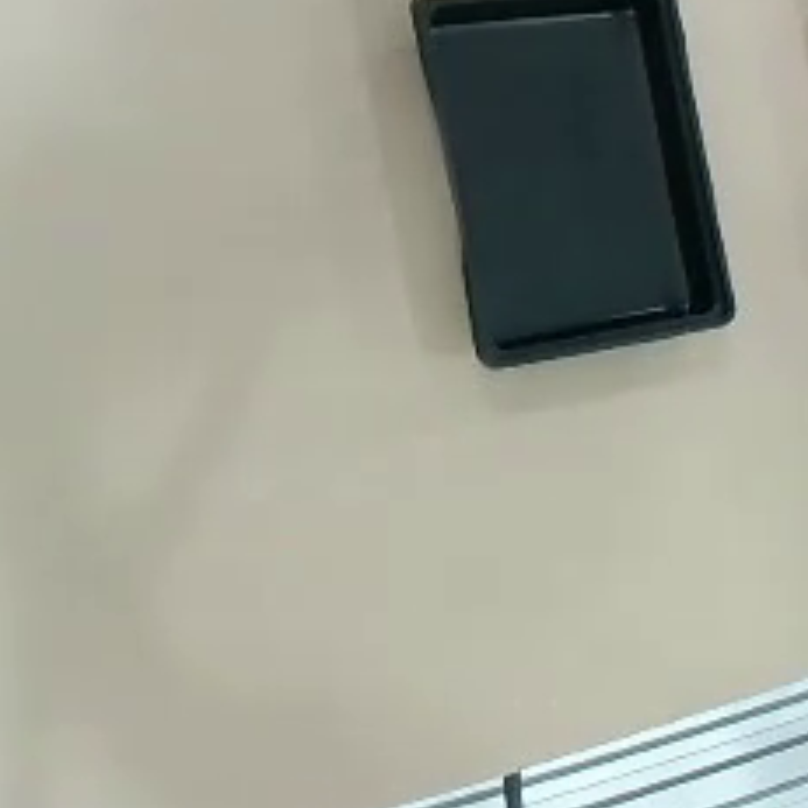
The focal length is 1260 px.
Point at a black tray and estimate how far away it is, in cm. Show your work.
Position in the image: (550, 71)
Opposite edges: (451, 180), (698, 134)
Size in the image = √((698 - 451)² + (180 - 134)²) = 251 px
Real size ≈ 13.0 cm
Distance from the camera = focal length × real size / size in the image = 1260 × 13.0 / 251 = 65.3 cm
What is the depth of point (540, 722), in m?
0.643
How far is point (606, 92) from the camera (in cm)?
63.4
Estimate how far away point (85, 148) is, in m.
0.551
